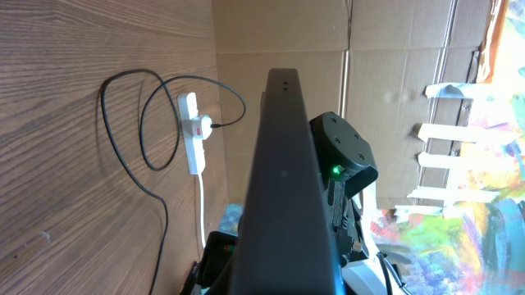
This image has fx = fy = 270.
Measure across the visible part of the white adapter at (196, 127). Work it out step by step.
Actual size ≈ 20.2 cm
Edge pixels: (191, 93), (203, 169)
Size in the image = √((203 − 191)² + (169 − 93)²) = 77 px
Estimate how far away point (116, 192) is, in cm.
39.4
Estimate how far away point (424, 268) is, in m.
1.14
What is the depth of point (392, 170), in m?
1.00
